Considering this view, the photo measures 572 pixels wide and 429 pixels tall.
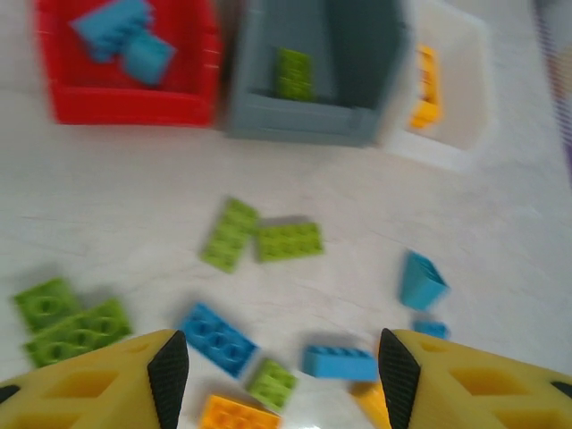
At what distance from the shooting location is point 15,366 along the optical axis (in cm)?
24.4

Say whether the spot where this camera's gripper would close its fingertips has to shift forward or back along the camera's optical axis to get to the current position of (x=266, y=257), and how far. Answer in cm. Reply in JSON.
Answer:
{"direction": "forward", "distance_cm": 22.1}

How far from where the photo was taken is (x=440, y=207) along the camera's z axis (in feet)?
1.424

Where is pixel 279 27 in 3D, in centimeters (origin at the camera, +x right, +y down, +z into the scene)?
(-0.2, -21.4, 39.5)

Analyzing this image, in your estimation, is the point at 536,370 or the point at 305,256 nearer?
the point at 536,370

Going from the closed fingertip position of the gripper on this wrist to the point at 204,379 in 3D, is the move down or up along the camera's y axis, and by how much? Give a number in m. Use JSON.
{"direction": "down", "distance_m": 0.100}

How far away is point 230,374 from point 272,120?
8.44 inches

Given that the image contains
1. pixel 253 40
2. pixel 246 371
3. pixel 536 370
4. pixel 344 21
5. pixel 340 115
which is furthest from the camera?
pixel 344 21

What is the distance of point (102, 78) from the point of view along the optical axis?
308 mm

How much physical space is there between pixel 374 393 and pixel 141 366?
300 mm

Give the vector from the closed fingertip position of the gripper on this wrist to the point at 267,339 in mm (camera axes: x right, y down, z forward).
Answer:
(-13, 76, 224)

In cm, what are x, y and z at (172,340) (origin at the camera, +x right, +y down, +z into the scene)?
(-2.5, 2.9, 8.2)

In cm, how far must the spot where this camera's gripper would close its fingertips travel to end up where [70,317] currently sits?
21.5

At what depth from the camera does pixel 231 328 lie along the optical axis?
11.22 inches

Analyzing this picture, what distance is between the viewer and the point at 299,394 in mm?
317

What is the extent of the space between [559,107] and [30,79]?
0.809m

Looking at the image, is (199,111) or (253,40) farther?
(199,111)

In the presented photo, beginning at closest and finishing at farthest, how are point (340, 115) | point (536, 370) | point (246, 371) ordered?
1. point (536, 370)
2. point (246, 371)
3. point (340, 115)

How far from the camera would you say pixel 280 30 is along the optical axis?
39.5 cm

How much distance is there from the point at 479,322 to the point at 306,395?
0.240 meters

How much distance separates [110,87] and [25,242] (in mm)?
148

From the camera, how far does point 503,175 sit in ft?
1.628

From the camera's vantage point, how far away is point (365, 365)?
313mm

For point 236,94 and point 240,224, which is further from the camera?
point 240,224

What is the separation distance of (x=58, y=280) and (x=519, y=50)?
731 mm

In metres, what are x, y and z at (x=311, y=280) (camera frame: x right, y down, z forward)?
(0.030, 0.063, 0.346)

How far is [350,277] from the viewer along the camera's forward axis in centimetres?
36.4
